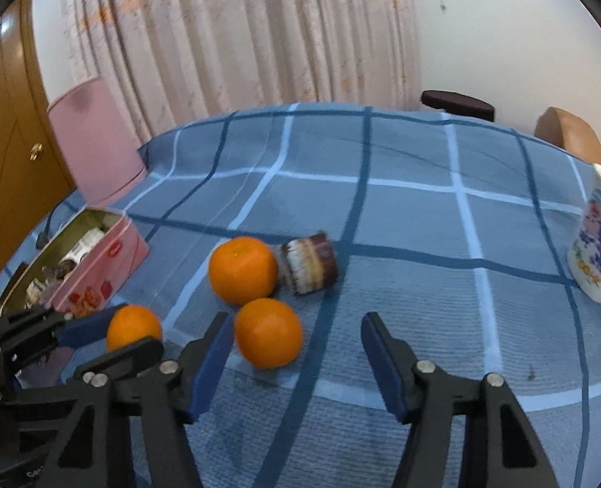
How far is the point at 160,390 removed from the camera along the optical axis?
58 millimetres

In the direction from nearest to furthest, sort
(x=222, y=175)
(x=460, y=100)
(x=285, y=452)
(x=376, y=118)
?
(x=285, y=452)
(x=376, y=118)
(x=222, y=175)
(x=460, y=100)

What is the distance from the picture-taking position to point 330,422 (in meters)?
0.103

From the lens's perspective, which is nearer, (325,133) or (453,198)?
(453,198)

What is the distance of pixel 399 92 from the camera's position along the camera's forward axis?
175.9cm

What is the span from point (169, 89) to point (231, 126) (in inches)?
31.61

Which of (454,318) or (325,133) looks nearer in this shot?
(454,318)

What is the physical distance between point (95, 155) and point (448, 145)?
51.2 centimetres

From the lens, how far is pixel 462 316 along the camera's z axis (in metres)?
0.129

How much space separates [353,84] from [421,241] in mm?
1685

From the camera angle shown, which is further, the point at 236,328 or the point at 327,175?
the point at 327,175

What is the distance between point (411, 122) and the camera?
0.865 ft

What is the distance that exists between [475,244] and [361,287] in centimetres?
10.6

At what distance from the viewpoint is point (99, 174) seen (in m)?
0.314

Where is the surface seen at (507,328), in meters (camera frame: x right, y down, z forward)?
(0.131, 0.051, 0.113)

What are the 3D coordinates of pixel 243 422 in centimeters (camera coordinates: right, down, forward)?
(-3.0, 9.4, 10.7)

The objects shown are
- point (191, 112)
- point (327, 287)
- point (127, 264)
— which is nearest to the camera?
point (327, 287)

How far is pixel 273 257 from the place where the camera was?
158mm

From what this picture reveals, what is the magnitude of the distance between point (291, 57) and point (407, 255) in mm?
1343

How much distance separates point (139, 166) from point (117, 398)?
448 mm

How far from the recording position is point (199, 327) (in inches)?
6.10

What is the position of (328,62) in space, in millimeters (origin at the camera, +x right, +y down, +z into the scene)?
(170, -1088, 1219)

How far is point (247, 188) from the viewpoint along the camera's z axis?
0.902 feet
